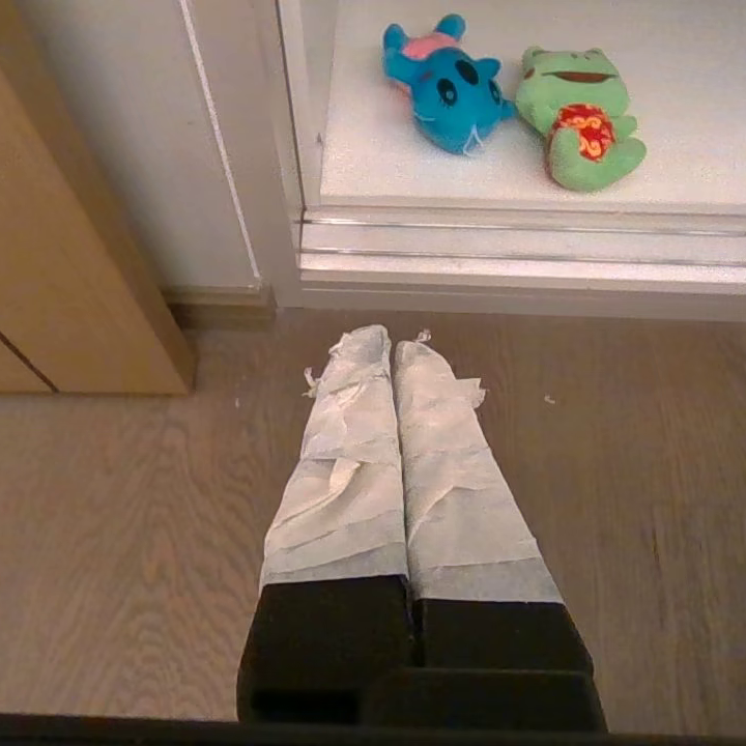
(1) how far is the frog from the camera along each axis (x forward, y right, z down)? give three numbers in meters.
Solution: (0.763, 0.284, -0.323)
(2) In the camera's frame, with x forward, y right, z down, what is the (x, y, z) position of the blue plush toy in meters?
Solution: (0.769, 0.159, -0.317)
